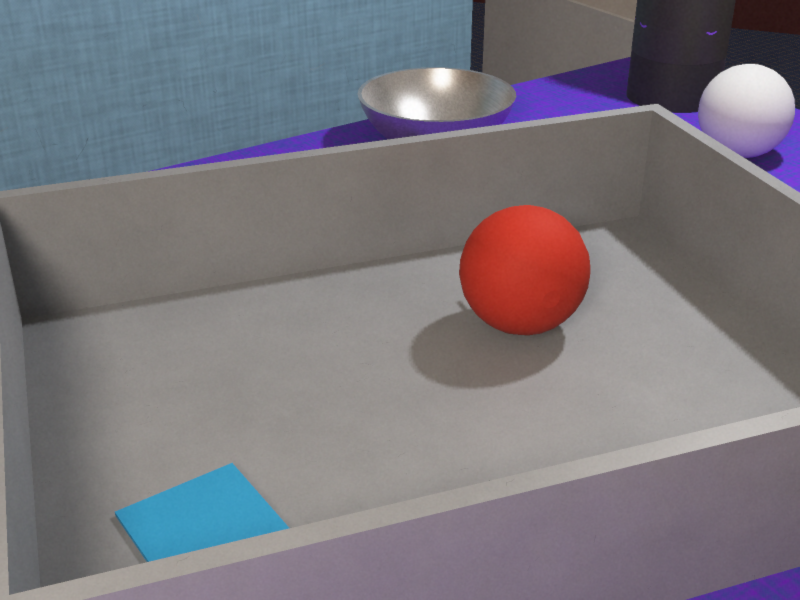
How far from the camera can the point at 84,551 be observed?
41.5cm

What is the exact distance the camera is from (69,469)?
1.504 feet

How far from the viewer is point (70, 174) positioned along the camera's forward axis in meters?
1.010

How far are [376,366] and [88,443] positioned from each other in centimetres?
14.4

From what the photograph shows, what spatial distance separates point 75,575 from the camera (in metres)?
0.404

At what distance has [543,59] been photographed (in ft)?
9.205

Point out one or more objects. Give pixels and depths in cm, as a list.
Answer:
- tile (199,515): 43.0 cm

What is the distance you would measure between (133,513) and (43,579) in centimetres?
4.4

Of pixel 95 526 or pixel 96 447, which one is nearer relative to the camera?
pixel 95 526

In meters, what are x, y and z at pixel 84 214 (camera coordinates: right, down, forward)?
(-0.167, -0.045, 0.549)

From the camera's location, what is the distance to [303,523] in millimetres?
429

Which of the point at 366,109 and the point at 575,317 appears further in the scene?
the point at 366,109

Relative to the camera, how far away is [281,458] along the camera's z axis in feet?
1.525

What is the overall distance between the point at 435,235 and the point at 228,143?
0.520 meters

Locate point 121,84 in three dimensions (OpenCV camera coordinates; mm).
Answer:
(-268, -207, 999)

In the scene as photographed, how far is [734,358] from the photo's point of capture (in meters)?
0.533

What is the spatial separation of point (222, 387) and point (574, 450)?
173 mm
